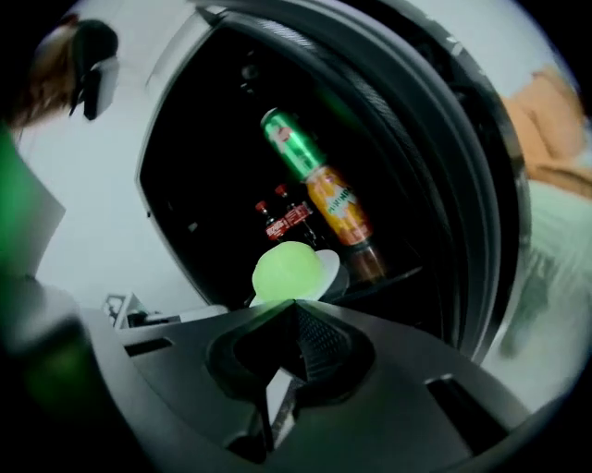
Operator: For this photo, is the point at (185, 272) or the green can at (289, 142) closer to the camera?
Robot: That would be the green can at (289, 142).
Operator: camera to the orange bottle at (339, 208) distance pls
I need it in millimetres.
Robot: It's 174 millimetres away.
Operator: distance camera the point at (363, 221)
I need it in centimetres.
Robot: Depth: 17.4 centimetres.
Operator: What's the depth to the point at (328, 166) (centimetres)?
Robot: Its depth is about 16.8 centimetres.
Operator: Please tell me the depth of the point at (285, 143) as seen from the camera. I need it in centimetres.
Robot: Its depth is about 16.5 centimetres.
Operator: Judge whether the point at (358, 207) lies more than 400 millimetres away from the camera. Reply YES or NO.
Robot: NO
